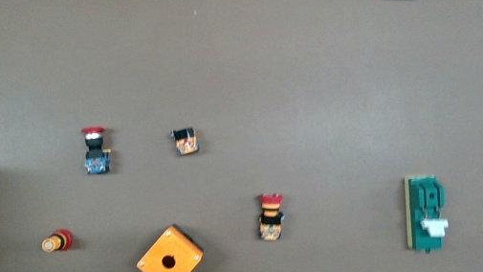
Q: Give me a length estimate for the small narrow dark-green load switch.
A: 12.4 cm.
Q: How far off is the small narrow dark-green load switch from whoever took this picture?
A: 59.0 cm.
